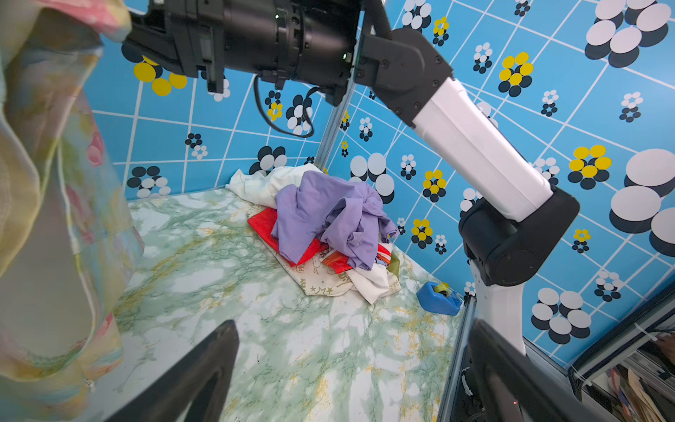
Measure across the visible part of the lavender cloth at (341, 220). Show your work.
Actual size ≈ 31.4 cm
Edge pixels: (277, 213), (396, 227)
Apparent size = √((396 - 277)² + (227 - 213)²) = 120 px
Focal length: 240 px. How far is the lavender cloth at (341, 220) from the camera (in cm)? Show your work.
Depth = focal length · actual size / apparent size = 240 · 31.4 / 120 = 62.8 cm
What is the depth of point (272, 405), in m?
0.340
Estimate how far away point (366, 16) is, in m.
0.191
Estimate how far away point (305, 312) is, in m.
0.479
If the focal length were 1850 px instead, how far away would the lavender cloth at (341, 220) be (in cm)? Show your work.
Depth = focal length · actual size / apparent size = 1850 · 31.4 / 120 = 484.1 cm
